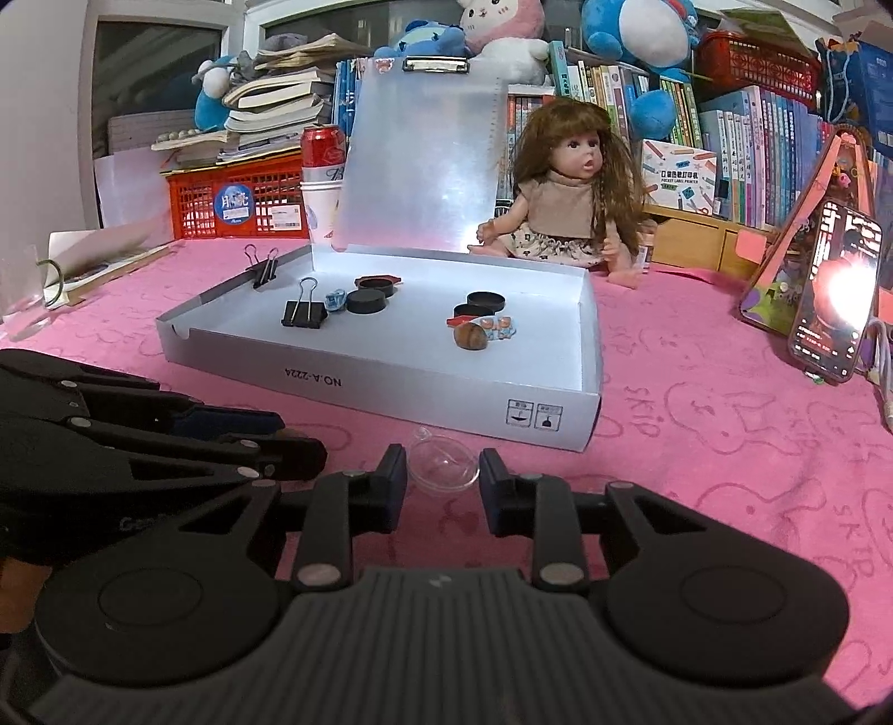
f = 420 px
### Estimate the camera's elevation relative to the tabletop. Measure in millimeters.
138 millimetres

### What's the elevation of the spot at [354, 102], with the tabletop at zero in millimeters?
217 millimetres

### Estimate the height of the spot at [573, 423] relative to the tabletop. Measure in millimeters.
19 millimetres

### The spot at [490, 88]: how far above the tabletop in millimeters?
235 millimetres

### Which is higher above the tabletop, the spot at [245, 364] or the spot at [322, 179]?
the spot at [322, 179]

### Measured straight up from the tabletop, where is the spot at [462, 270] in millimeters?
19 millimetres

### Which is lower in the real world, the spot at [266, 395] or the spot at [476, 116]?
the spot at [266, 395]

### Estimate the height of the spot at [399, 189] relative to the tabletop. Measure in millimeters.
78 millimetres

